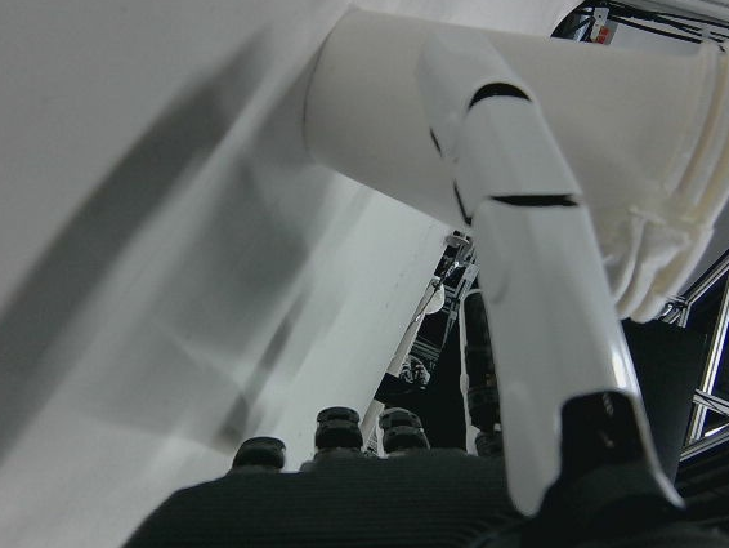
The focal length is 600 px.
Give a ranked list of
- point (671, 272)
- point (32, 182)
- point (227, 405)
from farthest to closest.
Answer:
1. point (227, 405)
2. point (671, 272)
3. point (32, 182)

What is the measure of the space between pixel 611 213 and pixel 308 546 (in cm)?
11.4

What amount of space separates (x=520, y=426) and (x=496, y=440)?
13.3 centimetres

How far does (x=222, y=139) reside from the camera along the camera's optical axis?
154 mm

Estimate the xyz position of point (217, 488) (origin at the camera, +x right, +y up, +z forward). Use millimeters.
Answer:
(-24, -34, 95)

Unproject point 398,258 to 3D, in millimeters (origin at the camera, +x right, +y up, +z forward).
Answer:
(24, 11, 416)

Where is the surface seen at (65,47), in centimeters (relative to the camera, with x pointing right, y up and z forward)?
(-4.9, 3.7, 9.9)

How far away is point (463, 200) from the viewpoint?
0.316ft

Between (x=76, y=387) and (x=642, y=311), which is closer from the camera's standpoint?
(x=76, y=387)

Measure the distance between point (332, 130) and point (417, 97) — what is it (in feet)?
0.10

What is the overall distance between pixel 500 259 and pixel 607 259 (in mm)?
84

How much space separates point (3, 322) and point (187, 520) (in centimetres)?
5.3

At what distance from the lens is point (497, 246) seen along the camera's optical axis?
86mm

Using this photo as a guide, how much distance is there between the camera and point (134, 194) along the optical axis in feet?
0.43

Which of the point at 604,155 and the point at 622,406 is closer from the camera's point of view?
the point at 622,406

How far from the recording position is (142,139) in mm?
125

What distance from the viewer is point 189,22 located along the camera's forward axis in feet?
0.41

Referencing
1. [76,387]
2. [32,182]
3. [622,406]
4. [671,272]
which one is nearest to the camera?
[622,406]

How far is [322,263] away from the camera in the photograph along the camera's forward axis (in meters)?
0.27

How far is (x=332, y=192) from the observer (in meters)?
0.25

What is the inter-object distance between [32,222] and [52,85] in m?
0.02

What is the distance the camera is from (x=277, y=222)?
20.7 cm

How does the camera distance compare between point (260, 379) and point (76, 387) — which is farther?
point (260, 379)
